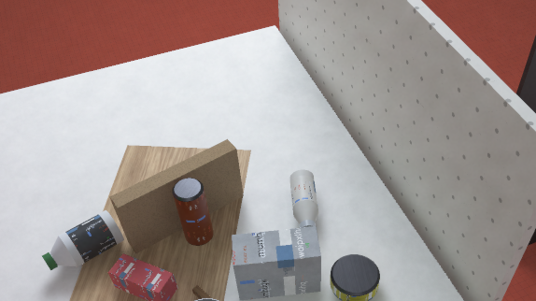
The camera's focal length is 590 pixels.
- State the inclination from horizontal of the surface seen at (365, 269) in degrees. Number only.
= 0
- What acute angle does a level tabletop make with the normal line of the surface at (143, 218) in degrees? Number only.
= 0
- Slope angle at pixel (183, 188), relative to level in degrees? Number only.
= 0
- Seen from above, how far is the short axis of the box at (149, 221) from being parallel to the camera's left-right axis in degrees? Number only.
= 60
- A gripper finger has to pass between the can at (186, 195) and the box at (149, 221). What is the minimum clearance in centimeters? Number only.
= 0.6
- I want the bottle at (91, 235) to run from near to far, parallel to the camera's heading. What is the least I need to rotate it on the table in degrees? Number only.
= 57
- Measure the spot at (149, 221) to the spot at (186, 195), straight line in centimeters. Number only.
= 10.3
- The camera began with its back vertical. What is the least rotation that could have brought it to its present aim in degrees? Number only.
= 45
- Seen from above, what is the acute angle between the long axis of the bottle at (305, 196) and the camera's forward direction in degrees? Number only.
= 1
